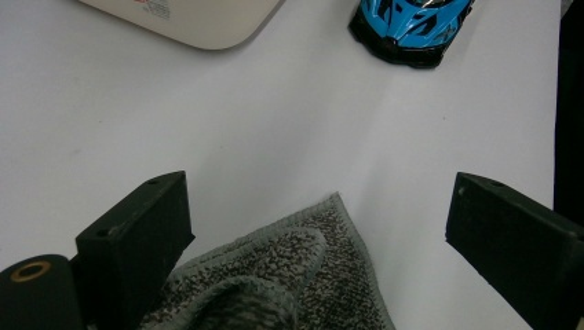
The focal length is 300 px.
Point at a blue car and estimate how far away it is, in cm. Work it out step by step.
Position in the image: (407, 30)
Edge pixels: (353, 33), (456, 33)
Size in pixels = 456 − 353 = 103 px
True size ≈ 6.5 cm
Depth = focal length × true size ÷ size in pixels = 300 × 6.5 ÷ 103 = 18.9 cm
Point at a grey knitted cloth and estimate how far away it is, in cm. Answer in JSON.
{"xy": [287, 278], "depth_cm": 9.9}
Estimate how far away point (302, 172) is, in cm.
16.7
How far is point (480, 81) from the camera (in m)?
0.20
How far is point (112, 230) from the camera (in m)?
0.06
